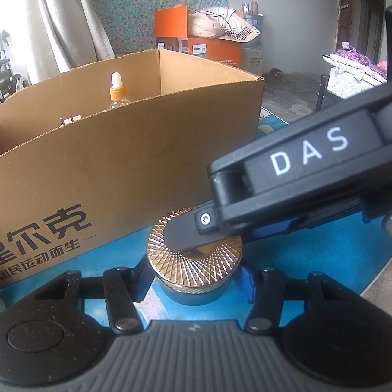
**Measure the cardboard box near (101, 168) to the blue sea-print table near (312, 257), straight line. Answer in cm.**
My estimate is 18.4 cm.

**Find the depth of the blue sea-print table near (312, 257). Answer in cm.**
I'd estimate 17.6 cm.

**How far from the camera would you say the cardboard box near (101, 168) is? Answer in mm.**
138 mm or so.

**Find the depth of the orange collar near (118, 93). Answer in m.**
Maybe 0.249 m.

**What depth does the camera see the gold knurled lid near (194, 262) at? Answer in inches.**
The camera is 4.5 in from the gold knurled lid near (194, 262).

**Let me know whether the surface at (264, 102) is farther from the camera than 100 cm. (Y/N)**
Y

